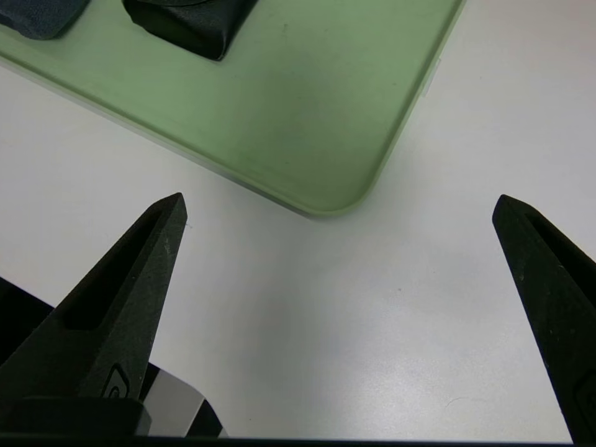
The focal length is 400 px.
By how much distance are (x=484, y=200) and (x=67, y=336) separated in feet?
0.870

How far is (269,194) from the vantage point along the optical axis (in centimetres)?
28.3

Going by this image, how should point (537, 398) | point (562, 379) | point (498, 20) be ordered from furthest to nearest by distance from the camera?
point (498, 20) → point (537, 398) → point (562, 379)

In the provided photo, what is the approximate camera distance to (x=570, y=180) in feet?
0.881

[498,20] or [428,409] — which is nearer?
[428,409]

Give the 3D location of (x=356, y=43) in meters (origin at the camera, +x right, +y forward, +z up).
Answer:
(0.042, 0.288, 0.129)

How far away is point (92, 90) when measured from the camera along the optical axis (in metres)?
0.301

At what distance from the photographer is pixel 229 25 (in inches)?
10.95

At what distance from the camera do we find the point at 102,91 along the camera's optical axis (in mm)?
300

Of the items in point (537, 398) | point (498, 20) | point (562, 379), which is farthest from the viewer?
point (498, 20)

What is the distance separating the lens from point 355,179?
27.9 centimetres

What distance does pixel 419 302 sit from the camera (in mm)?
269

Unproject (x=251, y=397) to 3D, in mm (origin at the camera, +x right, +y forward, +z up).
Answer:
(-31, 272, -118)

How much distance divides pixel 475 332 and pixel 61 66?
355 millimetres

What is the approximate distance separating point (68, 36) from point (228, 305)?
0.237 metres

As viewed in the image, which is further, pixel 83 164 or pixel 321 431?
pixel 83 164

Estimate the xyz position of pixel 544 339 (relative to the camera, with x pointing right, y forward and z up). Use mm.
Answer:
(56, 89, -26)

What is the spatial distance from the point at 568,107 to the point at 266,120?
20.9cm

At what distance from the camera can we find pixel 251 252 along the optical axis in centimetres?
28.2

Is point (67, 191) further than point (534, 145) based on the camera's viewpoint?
Yes

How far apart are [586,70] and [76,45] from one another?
14.59 inches

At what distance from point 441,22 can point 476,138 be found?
0.286ft

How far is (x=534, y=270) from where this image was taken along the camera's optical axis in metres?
0.094
